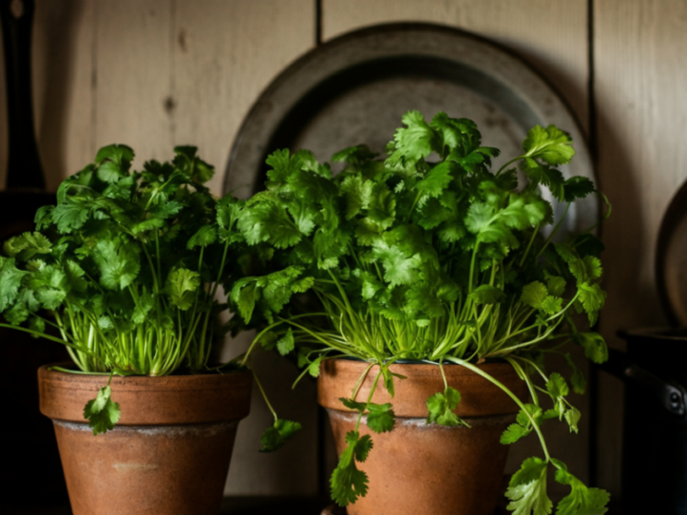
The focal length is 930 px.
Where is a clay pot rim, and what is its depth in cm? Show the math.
Location: (150, 395)
Opposite edges: (41, 393), (249, 399)
Size in pixels = sqrt((249 - 41)^2 + (399 - 393)^2) = 208 px
Actual size ≈ 14.3 cm
Depth = focal length * actual size / size in pixels = 930 * 14.3 / 208 = 63.9 cm
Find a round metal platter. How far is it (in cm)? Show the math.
Location: (393, 87)
Opposite edges: (253, 105), (562, 100)
Size in pixels = sqrt((562 - 253)^2 + (105 - 100)^2) = 309 px
Actual size ≈ 28.6 cm
Depth = focal length * actual size / size in pixels = 930 * 28.6 / 309 = 86.1 cm
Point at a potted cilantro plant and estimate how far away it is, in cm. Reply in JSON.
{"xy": [429, 315], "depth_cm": 60.9}
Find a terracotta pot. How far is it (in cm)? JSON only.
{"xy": [145, 462], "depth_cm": 64.0}
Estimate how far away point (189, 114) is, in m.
0.883
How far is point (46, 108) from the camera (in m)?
0.883
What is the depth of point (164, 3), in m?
0.884
